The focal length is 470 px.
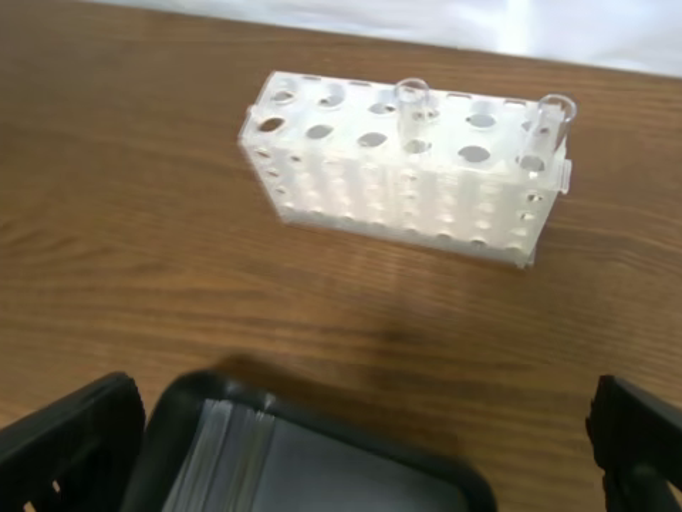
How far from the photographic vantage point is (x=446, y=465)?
0.226m

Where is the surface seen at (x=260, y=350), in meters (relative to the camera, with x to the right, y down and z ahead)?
(-0.052, 0.062, 0.310)

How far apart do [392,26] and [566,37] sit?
0.146 meters

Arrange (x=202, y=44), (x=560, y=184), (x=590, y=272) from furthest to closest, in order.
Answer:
(x=202, y=44) → (x=590, y=272) → (x=560, y=184)

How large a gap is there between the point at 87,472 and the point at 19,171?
1.404 feet

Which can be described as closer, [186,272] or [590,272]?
[590,272]

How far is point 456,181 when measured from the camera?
0.254m

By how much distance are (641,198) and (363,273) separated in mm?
203

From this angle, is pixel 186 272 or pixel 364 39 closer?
pixel 186 272

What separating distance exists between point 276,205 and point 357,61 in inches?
6.81

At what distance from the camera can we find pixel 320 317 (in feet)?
1.029

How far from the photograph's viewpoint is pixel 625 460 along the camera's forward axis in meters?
0.082

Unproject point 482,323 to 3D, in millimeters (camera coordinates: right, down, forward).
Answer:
(91, 43, 294)

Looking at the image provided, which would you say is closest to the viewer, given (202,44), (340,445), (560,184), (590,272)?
(560,184)

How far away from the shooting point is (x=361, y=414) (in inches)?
10.97

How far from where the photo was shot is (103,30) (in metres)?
0.500

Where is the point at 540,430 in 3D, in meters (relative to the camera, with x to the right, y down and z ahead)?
(0.115, 0.100, 0.259)

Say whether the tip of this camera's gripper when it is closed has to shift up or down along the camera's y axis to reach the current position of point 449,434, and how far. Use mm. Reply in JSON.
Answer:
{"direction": "down", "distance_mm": 72}

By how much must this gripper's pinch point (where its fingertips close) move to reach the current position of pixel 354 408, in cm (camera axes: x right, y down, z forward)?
(0.3, 6.1, 18.2)

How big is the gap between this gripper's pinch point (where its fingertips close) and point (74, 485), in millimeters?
55

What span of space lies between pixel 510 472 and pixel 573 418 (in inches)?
1.89

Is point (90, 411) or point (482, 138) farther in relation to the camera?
point (482, 138)

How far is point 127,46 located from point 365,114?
34.0cm

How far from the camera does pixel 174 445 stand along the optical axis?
269 mm

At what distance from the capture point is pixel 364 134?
26.4 centimetres

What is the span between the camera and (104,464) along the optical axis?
0.291 ft

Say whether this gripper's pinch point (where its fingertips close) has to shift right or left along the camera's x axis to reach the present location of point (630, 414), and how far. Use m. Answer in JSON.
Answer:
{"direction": "right", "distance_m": 0.047}
